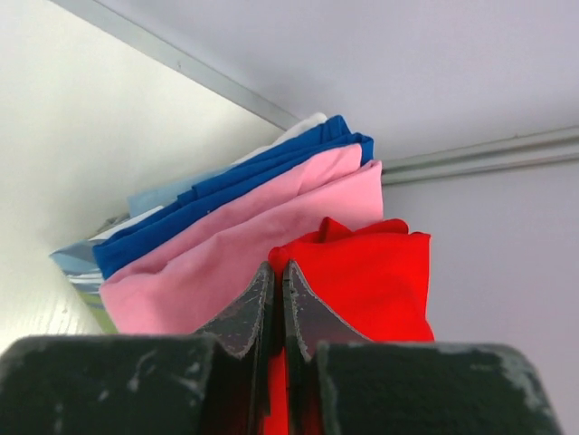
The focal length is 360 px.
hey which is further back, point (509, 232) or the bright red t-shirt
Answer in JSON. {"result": "point (509, 232)"}
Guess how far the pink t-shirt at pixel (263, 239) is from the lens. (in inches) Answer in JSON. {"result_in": 9.1}
